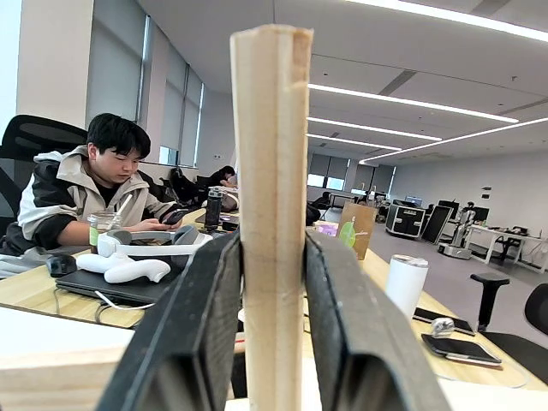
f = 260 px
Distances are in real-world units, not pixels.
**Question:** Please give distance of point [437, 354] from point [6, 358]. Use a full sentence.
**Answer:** Point [6, 358] lies at a distance from point [437, 354] of about 69.8 centimetres.

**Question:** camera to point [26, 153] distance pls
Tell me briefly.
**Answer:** The camera depth at point [26, 153] is 105.2 centimetres.

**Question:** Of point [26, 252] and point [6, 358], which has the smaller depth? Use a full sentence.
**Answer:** When point [26, 252] and point [6, 358] are compared by distance to the camera, the closer is point [6, 358].

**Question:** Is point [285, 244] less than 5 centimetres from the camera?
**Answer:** No.

